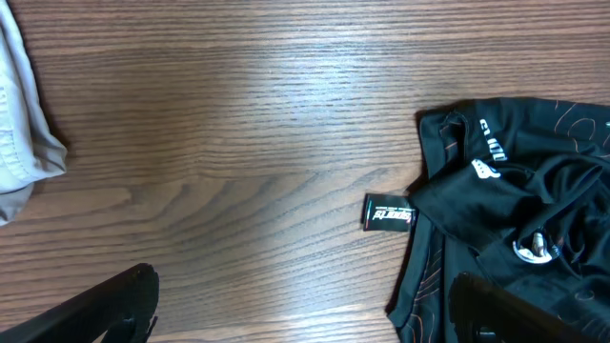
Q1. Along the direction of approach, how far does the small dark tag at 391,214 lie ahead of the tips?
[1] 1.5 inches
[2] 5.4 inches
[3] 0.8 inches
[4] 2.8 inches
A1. 2

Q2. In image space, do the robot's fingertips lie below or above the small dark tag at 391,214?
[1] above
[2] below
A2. 2

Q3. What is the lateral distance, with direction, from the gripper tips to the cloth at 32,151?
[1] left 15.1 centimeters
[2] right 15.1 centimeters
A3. 1

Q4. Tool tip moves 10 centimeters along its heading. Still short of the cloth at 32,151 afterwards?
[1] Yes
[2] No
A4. 2

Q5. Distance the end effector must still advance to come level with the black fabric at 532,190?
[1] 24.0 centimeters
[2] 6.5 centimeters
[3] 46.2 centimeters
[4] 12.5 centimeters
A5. 4

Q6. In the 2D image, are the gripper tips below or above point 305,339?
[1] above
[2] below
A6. 1

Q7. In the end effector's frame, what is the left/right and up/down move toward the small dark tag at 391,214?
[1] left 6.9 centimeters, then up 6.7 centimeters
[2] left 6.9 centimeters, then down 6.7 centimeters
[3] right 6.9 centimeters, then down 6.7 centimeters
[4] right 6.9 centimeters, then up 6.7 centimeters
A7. 3

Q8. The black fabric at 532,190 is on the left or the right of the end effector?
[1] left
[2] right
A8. 2

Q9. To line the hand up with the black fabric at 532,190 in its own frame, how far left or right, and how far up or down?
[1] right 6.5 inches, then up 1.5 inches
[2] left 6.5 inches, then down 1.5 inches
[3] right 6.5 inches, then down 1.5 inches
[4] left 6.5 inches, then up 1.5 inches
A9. 3

